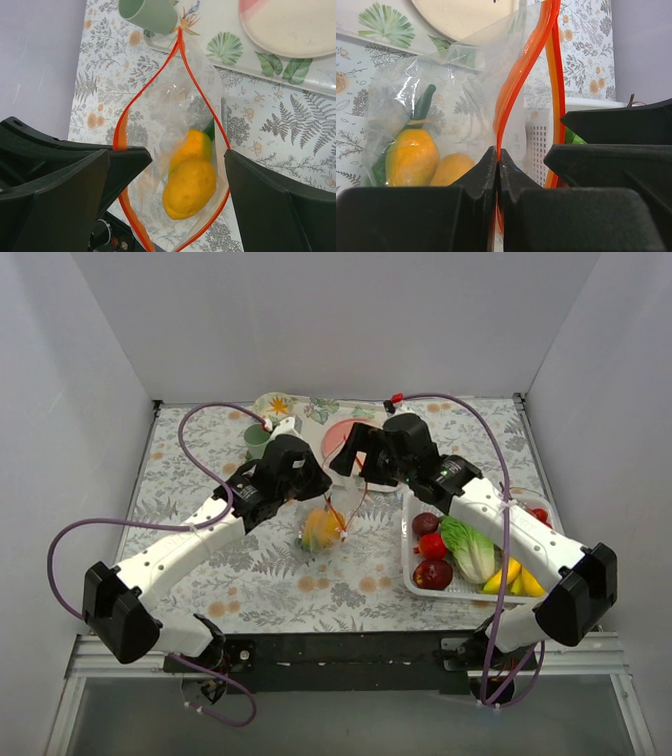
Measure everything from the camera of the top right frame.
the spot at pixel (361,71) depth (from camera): 28.4 centimetres
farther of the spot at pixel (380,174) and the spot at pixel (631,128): the spot at pixel (380,174)
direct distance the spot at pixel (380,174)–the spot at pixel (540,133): 25.9 centimetres
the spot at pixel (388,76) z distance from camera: 30.1 centimetres
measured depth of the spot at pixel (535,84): 45.6 centimetres
